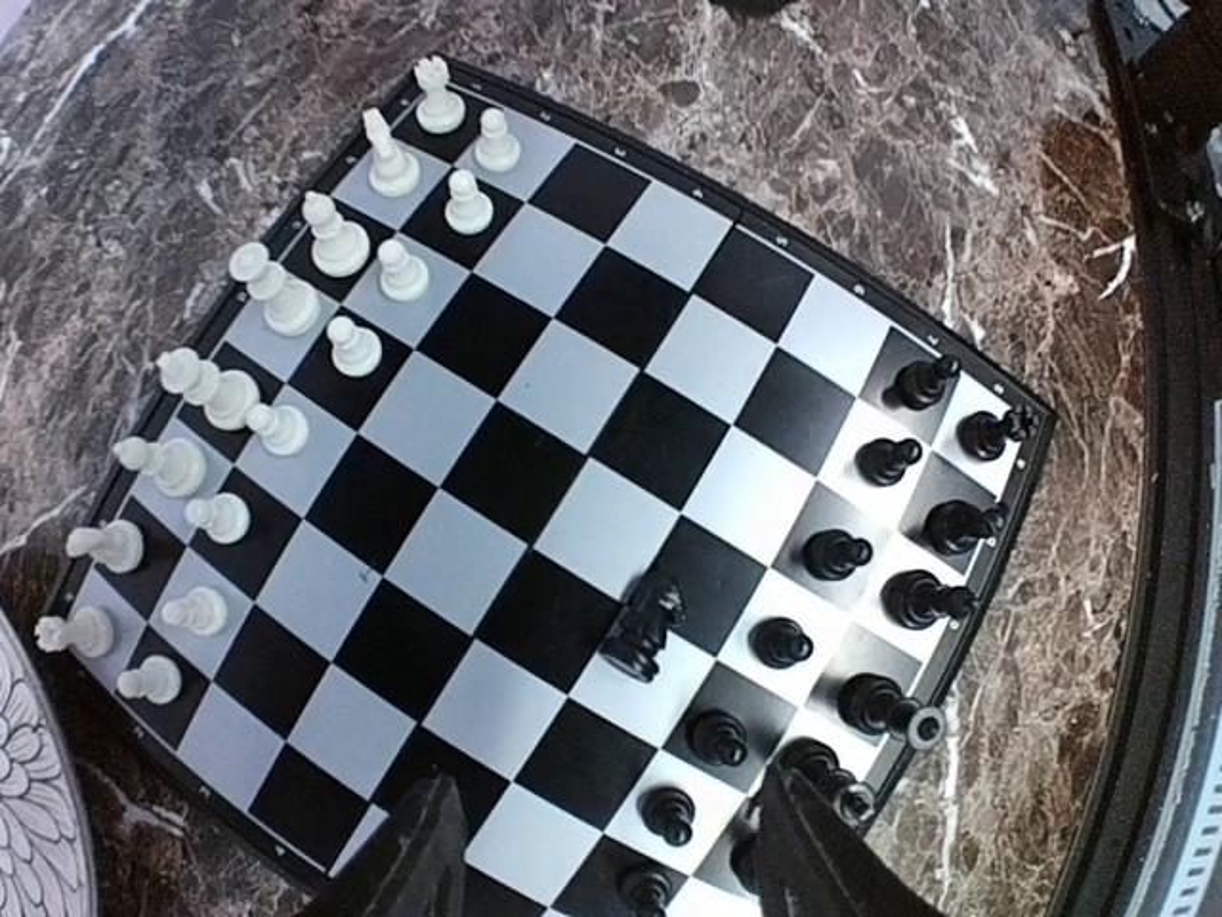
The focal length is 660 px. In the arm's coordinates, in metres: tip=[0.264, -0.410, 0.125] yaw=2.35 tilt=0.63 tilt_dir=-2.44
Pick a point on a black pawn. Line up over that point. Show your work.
Black pawn: pixel (884, 459)
Spot straight below the gripper: (593, 712)
Gap right in the picture ≈ 0.091 m
Gap up in the picture ≈ 0.072 m
Picture right, in the arm's axes = (cos(yaw), sin(yaw)) = (cos(2.35), sin(2.35)) = (-0.703, 0.711)
Picture up, in the arm's axes = (-sin(yaw), cos(yaw)) = (-0.711, -0.703)
Move = gap right · picture right + gap up · picture up = 0.091 · (-0.703, 0.711) + 0.072 · (-0.711, -0.703) = (-0.115, 0.014) m
Goal = tip + move = (0.264, -0.410) + (-0.115, 0.014) = (0.149, -0.396) m
Distance to move = √((-0.115)² + 0.014²) = 0.116 m
Lined up before the move (within 0.02 m)? 0.116 ≥ 0.02, so no
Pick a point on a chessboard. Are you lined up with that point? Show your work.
Chessboard: pixel (634, 383)
Spot straight below the gripper: (593, 712)
Gap right in the picture ≈ 0.014 m
Gap up in the picture ≈ 0.098 m
Picture right, in the arm's axes = (cos(yaw), sin(yaw)) = (cos(2.35), sin(2.35)) = (-0.703, 0.711)
Picture up, in the arm's axes = (-sin(yaw), cos(yaw)) = (-0.711, -0.703)
Move = gap right · picture right + gap up · picture up = 0.014 · (-0.703, 0.711) + 0.098 · (-0.711, -0.703) = (-0.080, -0.059) m
Goal = tip + move = (0.264, -0.410) + (-0.080, -0.059) = (0.184, -0.469) m
Distance to move = √((-0.080)² + (-0.059)²) = 0.099 m
Lined up (within 0.02 m)? 0.099 ≥ 0.02, so no
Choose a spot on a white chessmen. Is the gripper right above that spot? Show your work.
White chessmen: pixel (340, 239)
Spot straight below the gripper: (593, 712)
Gap right in the picture ≈ -0.079 m
Gap up in the picture ≈ 0.146 m
Picture right, in the arm's axes = (cos(yaw), sin(yaw)) = (cos(2.35), sin(2.35)) = (-0.703, 0.711)
Picture up, in the arm's axes = (-sin(yaw), cos(yaw)) = (-0.711, -0.703)
Move = gap right · picture right + gap up · picture up = -0.079 · (-0.703, 0.711) + 0.146 · (-0.711, -0.703) = (-0.048, -0.159) m
Goal = tip + move = (0.264, -0.410) + (-0.048, -0.159) = (0.216, -0.569) m
Distance to move = √((-0.048)² + (-0.159)²) = 0.166 m
Lined up (within 0.02 m)? 0.166 ≥ 0.02, so no
